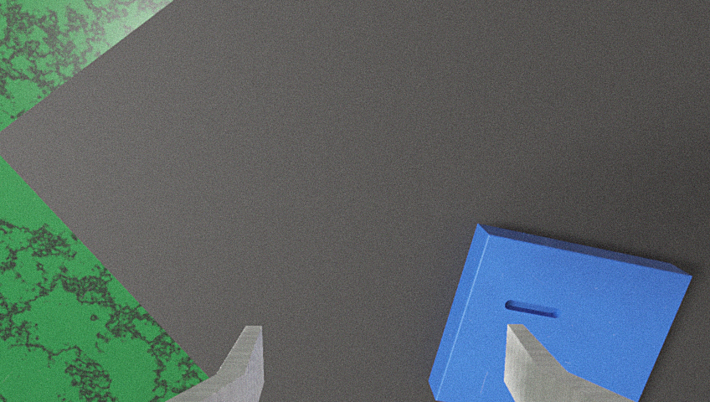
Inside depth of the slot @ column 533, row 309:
6 mm
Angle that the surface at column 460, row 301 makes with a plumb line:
0°
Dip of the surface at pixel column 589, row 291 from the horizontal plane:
0°
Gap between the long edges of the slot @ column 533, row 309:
6 mm
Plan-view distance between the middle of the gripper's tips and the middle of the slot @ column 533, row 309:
123 mm
